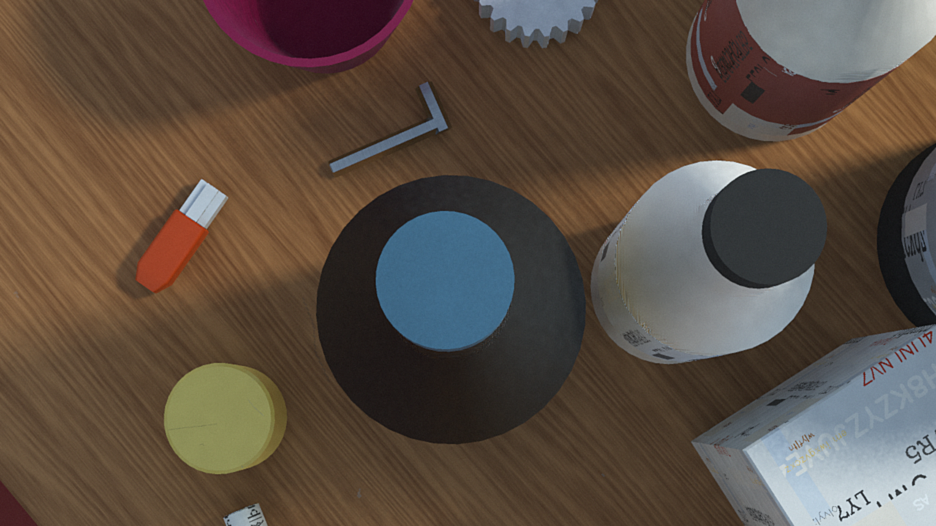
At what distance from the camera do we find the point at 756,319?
0.52 m

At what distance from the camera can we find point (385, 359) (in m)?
0.46

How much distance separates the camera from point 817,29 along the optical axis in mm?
529

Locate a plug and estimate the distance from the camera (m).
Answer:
(179, 238), 0.672 m

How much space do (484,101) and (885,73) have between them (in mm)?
178

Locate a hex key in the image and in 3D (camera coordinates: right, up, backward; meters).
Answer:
(398, 137), at (-0.027, 0.048, -0.680)

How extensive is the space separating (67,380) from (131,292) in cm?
4.2

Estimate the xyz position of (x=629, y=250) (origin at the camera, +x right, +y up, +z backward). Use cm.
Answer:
(4.9, 0.4, -53.9)

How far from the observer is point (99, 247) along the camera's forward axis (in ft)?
2.24

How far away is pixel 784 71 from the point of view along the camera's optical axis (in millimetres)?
567

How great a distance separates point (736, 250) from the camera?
0.45m

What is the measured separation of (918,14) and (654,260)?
108 mm

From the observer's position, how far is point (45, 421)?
67.8 cm

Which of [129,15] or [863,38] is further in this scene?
[129,15]

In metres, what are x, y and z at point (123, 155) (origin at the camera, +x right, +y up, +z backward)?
(-0.134, 0.042, -0.686)

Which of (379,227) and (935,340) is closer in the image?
(379,227)

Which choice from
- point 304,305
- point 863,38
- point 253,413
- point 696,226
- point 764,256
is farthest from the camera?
point 304,305

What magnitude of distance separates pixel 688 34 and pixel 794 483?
214mm

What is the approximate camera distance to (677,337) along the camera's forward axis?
0.54 meters
